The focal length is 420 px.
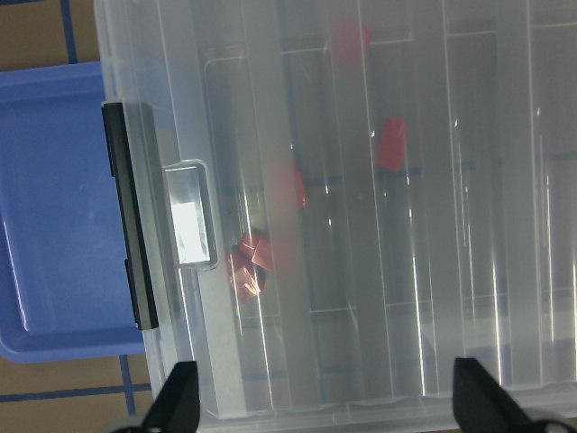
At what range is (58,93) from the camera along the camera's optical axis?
0.47 meters

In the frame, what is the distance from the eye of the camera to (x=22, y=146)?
484 millimetres

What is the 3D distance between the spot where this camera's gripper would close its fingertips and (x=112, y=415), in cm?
48.9

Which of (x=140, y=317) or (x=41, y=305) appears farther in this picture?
(x=41, y=305)

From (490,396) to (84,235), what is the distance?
0.49 m

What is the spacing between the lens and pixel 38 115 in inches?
18.87

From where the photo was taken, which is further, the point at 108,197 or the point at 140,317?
the point at 108,197

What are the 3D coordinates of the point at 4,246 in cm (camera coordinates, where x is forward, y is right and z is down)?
(49.8, -34.5, 3.7)

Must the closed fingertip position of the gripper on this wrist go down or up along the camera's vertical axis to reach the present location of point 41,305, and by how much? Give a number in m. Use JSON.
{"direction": "down", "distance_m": 0.052}

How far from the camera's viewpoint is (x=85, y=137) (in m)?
0.48

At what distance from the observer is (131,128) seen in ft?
0.98

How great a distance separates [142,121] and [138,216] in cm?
7.1

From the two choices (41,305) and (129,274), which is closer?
(129,274)

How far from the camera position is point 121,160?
0.30 meters

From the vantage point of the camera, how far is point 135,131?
302mm

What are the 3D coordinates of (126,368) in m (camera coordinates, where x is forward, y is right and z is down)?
(0.523, -0.208, 0.192)

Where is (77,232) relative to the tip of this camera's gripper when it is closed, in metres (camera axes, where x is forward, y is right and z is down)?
(0.339, -0.269, -0.038)

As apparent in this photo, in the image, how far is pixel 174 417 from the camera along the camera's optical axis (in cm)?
11.7

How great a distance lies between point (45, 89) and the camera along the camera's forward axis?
46.7cm

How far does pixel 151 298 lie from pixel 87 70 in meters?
0.29

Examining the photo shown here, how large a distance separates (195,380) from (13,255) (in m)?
0.47

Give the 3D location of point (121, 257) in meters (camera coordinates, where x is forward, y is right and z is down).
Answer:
(0.504, -0.207, 0.051)

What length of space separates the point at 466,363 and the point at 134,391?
1.639ft

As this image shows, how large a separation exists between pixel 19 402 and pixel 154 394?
1.121 feet
